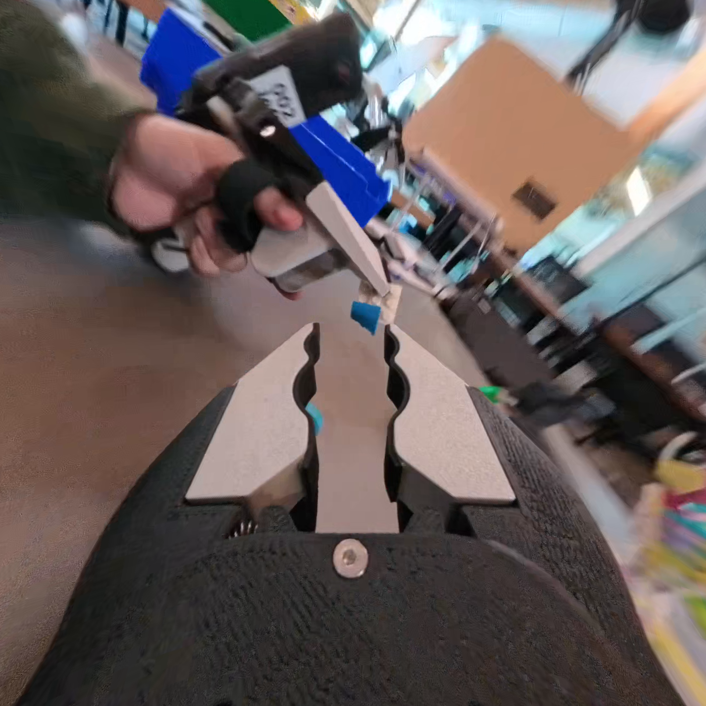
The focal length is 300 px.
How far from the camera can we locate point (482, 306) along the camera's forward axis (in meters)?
0.629

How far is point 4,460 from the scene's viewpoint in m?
0.110

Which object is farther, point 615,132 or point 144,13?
point 615,132

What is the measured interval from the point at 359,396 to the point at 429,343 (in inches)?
8.08

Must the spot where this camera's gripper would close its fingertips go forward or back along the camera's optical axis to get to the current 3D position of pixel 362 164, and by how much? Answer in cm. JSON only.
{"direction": "forward", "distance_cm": 36.3}

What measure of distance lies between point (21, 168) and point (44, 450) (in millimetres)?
139

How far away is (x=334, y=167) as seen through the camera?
1.137ft

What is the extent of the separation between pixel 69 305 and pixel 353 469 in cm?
19.0

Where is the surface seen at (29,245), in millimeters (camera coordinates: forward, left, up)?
(166, 181, 61)

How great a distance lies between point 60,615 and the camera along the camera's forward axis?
96 millimetres

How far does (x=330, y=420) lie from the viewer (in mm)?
219

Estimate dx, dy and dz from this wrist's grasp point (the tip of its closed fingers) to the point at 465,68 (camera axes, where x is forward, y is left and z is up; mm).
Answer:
(382, -204, 500)

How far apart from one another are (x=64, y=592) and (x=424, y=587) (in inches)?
5.03

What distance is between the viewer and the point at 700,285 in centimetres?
271.7

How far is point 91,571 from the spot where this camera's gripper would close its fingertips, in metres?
0.123

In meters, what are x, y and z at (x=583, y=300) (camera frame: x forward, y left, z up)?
(3.344, -2.600, 0.591)

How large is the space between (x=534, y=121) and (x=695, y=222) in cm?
387.0

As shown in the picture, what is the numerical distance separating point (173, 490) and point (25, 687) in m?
0.088

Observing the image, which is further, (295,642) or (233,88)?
(233,88)

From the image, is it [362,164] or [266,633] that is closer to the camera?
[266,633]

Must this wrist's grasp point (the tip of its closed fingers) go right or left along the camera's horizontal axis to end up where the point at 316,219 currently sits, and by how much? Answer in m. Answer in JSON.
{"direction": "left", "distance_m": 0.019}

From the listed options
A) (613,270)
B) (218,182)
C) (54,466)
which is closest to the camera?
(54,466)

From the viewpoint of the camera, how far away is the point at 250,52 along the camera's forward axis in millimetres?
183

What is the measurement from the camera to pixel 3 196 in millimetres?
154

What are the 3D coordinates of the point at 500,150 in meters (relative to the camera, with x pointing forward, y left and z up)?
(0.521, -0.259, 0.356)

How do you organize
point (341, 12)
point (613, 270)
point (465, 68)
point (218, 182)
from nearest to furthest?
point (218, 182)
point (341, 12)
point (465, 68)
point (613, 270)

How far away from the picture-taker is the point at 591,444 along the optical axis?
6.390 feet
